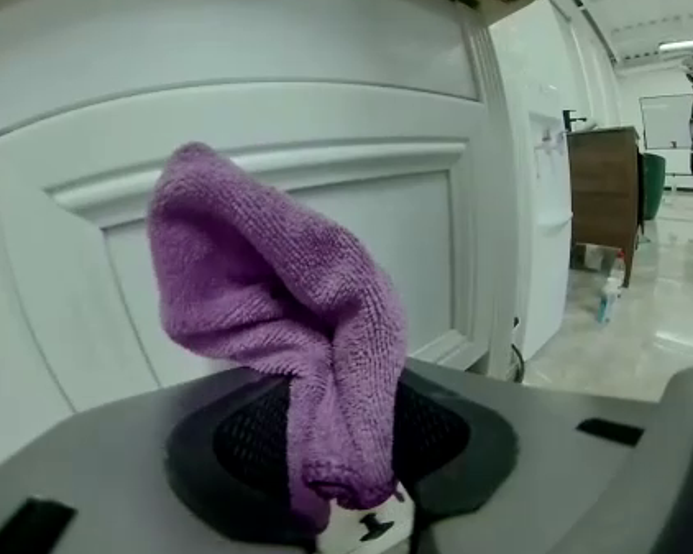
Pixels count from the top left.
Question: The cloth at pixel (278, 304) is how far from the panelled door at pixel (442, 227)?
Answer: 0.127 m

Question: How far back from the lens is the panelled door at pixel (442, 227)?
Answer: 0.161 m

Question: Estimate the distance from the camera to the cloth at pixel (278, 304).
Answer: 0.079 m

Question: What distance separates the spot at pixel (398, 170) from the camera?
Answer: 0.132 m

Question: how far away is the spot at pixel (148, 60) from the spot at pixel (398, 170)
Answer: 0.138 m

